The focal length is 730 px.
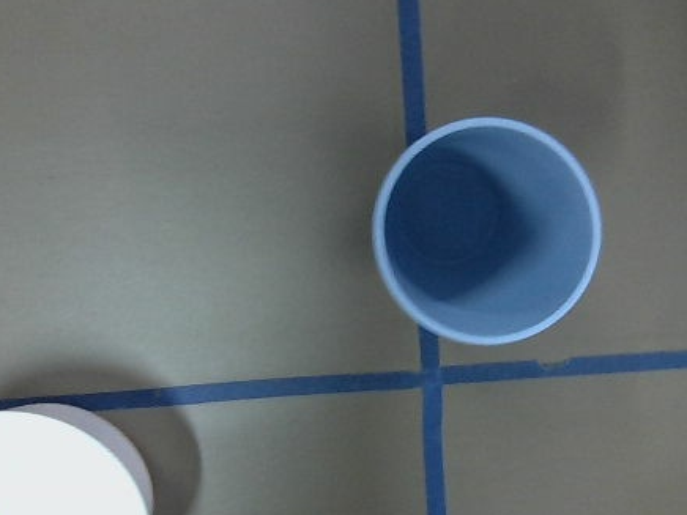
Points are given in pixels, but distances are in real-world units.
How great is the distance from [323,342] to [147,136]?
131mm

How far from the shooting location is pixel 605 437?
14.45 inches

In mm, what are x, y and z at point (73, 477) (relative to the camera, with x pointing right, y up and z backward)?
(-139, -114, -375)

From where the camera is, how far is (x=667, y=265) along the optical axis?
354mm

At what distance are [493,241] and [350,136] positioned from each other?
3.33 inches

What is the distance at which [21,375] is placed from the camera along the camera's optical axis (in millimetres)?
373

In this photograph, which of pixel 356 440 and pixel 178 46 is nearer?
pixel 178 46

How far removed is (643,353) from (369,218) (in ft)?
0.504

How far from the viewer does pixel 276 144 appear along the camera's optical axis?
0.352m

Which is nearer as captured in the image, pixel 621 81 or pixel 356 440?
pixel 621 81

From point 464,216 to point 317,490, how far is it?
16.0 centimetres

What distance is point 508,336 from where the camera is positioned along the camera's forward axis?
0.841 ft

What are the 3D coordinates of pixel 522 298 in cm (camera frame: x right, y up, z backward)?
(7.0, -1.6, -28.3)

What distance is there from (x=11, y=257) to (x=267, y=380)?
5.46 inches

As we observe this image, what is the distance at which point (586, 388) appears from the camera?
364 millimetres

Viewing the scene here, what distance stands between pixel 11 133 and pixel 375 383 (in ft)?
0.699

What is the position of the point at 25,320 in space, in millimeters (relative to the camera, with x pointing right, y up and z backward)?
(-158, -32, -369)

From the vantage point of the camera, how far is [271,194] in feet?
1.167

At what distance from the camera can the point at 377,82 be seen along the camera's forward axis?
34.7 cm

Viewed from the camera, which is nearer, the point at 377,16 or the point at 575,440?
the point at 377,16

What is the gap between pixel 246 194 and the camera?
1.169 ft
